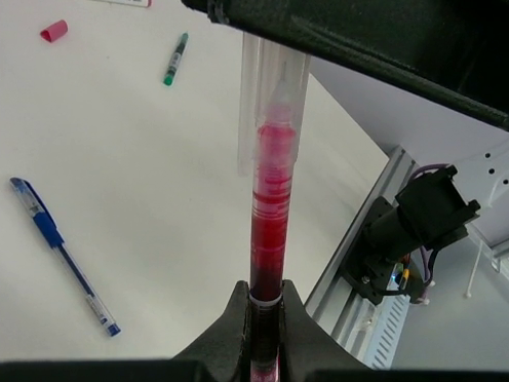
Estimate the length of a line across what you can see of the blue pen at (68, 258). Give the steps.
Physical span ≈ 14.9 cm
Edge pixels: (16, 177), (116, 333)
Span in the image = √((116 − 16)² + (333 − 177)²) = 185 px
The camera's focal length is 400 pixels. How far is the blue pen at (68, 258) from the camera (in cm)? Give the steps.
Distance from the camera = focal length × physical span ÷ span in the image = 400 × 14.9 ÷ 185 = 32.2 cm
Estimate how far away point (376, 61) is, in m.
0.08
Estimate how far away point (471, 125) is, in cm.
71.8
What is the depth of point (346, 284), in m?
0.50
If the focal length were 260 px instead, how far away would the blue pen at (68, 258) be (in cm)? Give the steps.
Distance from the camera = focal length × physical span ÷ span in the image = 260 × 14.9 ÷ 185 = 20.9 cm
